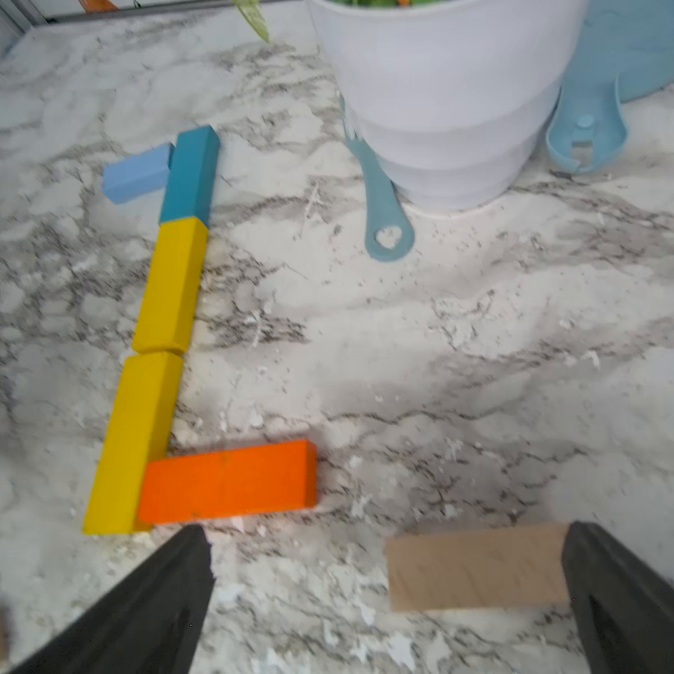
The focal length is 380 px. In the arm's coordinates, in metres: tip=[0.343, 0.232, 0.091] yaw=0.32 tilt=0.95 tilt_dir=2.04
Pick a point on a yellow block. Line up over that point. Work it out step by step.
Yellow block: pixel (139, 427)
Going straight down, the gripper lands at: (415, 547)
Offset right in the picture ≈ -0.150 m
Offset up in the picture ≈ 0.052 m
Picture right, in the arm's axes = (cos(yaw), sin(yaw)) = (cos(0.32), sin(0.32)) = (0.949, 0.315)
Picture up, in the arm's axes = (-sin(yaw), cos(yaw)) = (-0.315, 0.949)
Move = offset right × picture right + offset up × picture up = -0.150 × (0.949, 0.315) + 0.052 × (-0.315, 0.949) = (-0.159, 0.002) m
New position = tip + move = (0.343, 0.232) + (-0.159, 0.002) = (0.184, 0.234) m
Length of the move = √((-0.159)² + 0.002²) = 0.159 m
Lined up already (within 0.02 m)? 0.159 ≥ 0.02, so no
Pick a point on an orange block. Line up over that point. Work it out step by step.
Orange block: pixel (251, 481)
Going straight down, the gripper lands at: (415, 547)
Offset right in the picture ≈ -0.078 m
Offset up in the picture ≈ 0.025 m
Picture right, in the arm's axes = (cos(yaw), sin(yaw)) = (cos(0.32), sin(0.32)) = (0.949, 0.315)
Picture up, in the arm's axes = (-sin(yaw), cos(yaw)) = (-0.315, 0.949)
Move = offset right × picture right + offset up × picture up = -0.078 × (0.949, 0.315) + 0.025 × (-0.315, 0.949) = (-0.082, -0.001) m
New position = tip + move = (0.343, 0.232) + (-0.082, -0.001) = (0.261, 0.231) m
Length of the move = √((-0.082)² + (-0.001)²) = 0.082 m
Lined up already (within 0.02 m)? 0.082 ≥ 0.02, so no
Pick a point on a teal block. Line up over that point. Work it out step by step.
Teal block: pixel (187, 200)
Going straight down, the gripper lands at: (415, 547)
Offset right in the picture ≈ -0.157 m
Offset up in the picture ≈ 0.204 m
Picture right, in the arm's axes = (cos(yaw), sin(yaw)) = (cos(0.32), sin(0.32)) = (0.949, 0.315)
Picture up, in the arm's axes = (-sin(yaw), cos(yaw)) = (-0.315, 0.949)
Move = offset right × picture right + offset up × picture up = -0.157 × (0.949, 0.315) + 0.204 × (-0.315, 0.949) = (-0.213, 0.144) m
New position = tip + move = (0.343, 0.232) + (-0.213, 0.144) = (0.130, 0.376) m
Length of the move = √((-0.213)² + 0.144²) = 0.257 m
Lined up already (within 0.02 m)? 0.257 ≥ 0.02, so no
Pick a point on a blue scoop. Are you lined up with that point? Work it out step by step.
Blue scoop: pixel (641, 38)
Going straight down, the gripper lands at: (415, 547)
Offset right in the picture ≈ 0.161 m
Offset up in the picture ≈ 0.283 m
Picture right, in the arm's axes = (cos(yaw), sin(yaw)) = (cos(0.32), sin(0.32)) = (0.949, 0.315)
Picture up, in the arm's axes = (-sin(yaw), cos(yaw)) = (-0.315, 0.949)
Move = offset right × picture right + offset up × picture up = 0.161 × (0.949, 0.315) + 0.283 × (-0.315, 0.949) = (0.064, 0.319) m
New position = tip + move = (0.343, 0.232) + (0.064, 0.319) = (0.407, 0.551) m
Length of the move = √(0.064² + 0.319²) = 0.325 m
Lined up (within 0.02 m)? 0.325 ≥ 0.02, so no
